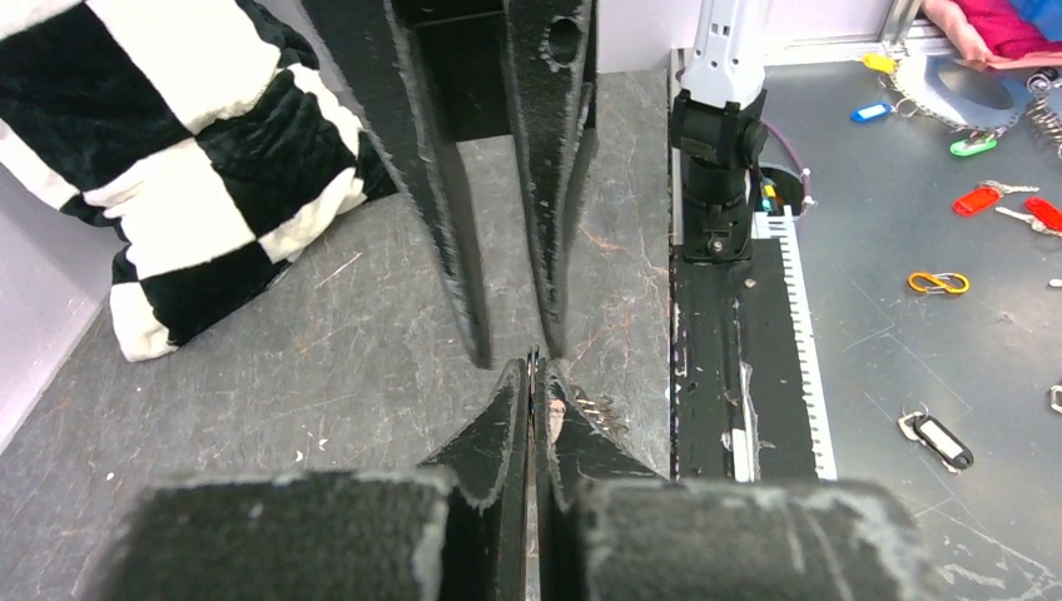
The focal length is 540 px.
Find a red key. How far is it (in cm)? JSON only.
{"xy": [1037, 205], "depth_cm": 54.6}
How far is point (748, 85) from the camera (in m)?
0.471
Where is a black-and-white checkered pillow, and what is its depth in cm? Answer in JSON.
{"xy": [182, 137], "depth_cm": 56.0}
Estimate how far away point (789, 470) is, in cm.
44.3
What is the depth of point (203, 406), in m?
0.571
